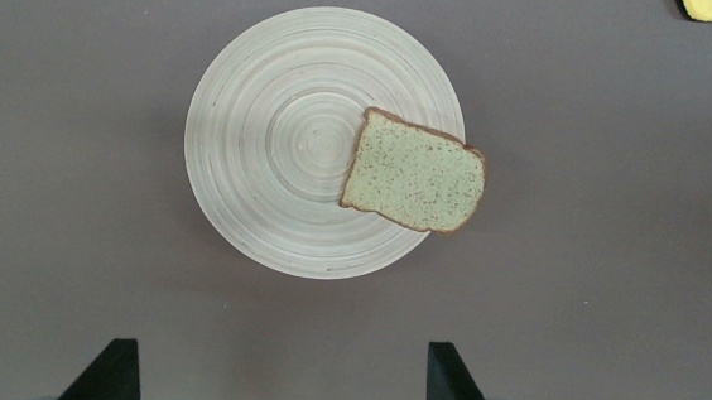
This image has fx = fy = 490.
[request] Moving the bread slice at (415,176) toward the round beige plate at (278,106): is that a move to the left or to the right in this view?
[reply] left
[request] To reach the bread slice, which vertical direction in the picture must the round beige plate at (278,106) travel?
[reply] down
